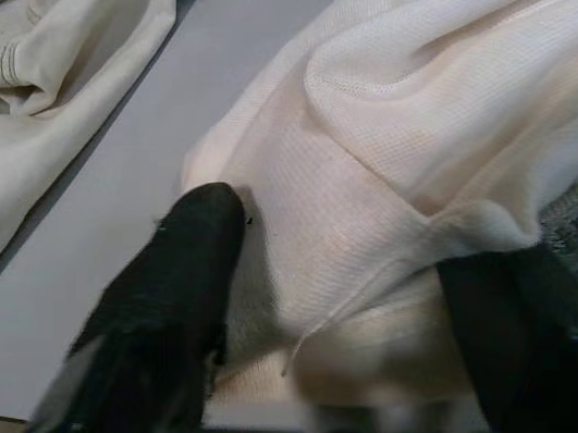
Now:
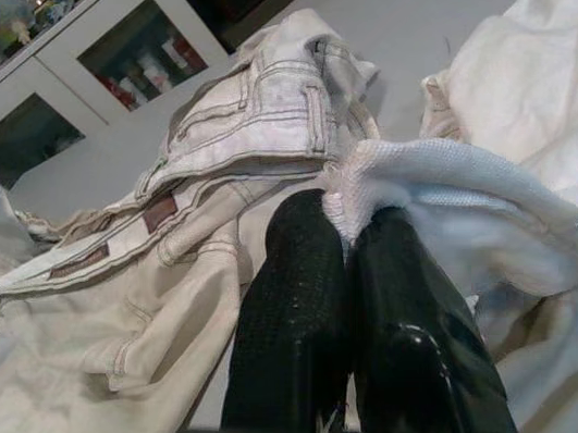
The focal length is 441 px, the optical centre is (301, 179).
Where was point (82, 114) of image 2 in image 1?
out of view
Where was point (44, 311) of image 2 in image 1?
out of view
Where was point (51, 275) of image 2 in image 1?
out of view
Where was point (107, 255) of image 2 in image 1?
out of view
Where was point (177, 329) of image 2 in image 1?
[86, 21]
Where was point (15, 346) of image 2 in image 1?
out of view
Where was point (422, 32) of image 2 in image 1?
out of view
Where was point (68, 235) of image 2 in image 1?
out of view
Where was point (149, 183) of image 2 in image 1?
out of view
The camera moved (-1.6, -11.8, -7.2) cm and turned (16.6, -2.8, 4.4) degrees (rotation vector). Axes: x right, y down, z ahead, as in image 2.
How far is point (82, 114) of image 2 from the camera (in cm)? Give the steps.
In image 1: out of view, so can't triangulate
Estimated depth ~ 121.4 cm
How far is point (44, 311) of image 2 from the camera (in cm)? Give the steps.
In image 1: out of view, so can't triangulate
Estimated depth ~ 40.7 cm
